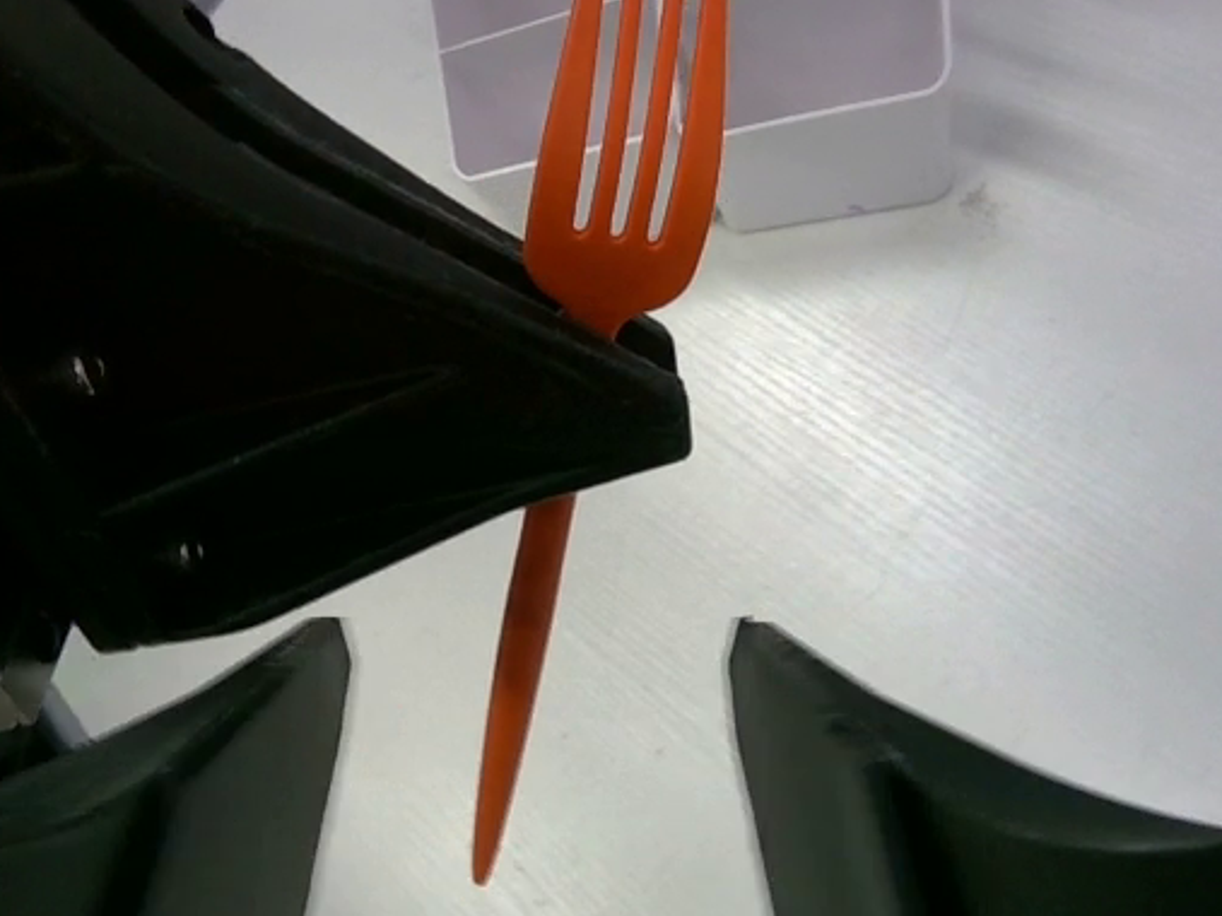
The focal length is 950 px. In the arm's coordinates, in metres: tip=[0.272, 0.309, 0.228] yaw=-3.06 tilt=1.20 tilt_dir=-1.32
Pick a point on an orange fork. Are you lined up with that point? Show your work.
Orange fork: at (603, 276)
Spot straight below the gripper: (534, 640)
Error right in the picture ≈ 0.023 m
Error up in the picture ≈ 0.042 m
Picture right, in the arm's axes = (cos(yaw), sin(yaw)) = (cos(-3.06), sin(-3.06)) = (-0.997, -0.082)
Picture up, in the arm's axes = (-sin(yaw), cos(yaw)) = (0.082, -0.997)
Move = error right × picture right + error up × picture up = 0.023 × (-0.997, -0.082) + 0.042 × (0.082, -0.997) = (-0.019, -0.044) m
Target = tip + move = (0.272, 0.309) + (-0.019, -0.044) = (0.253, 0.265) m
Length of the move = √((-0.019)² + (-0.044)²) = 0.048 m
Lined up (within 0.02 m)? 0.048 ≥ 0.02, so no
